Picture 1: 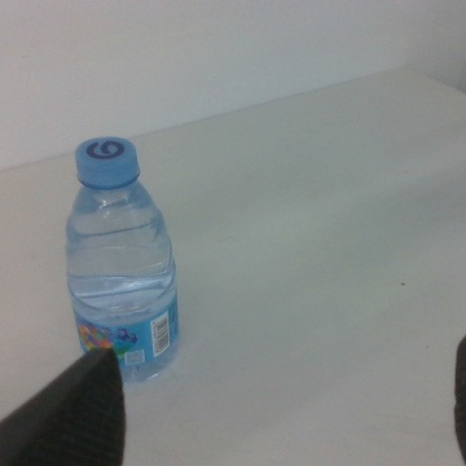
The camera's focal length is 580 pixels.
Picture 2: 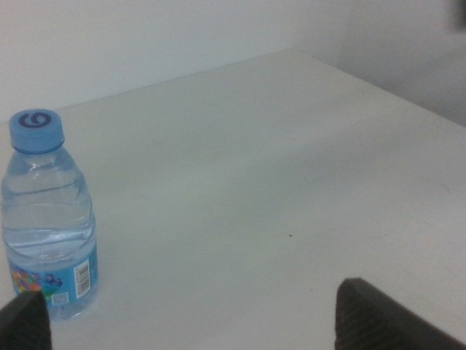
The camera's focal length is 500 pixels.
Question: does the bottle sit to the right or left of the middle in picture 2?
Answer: left

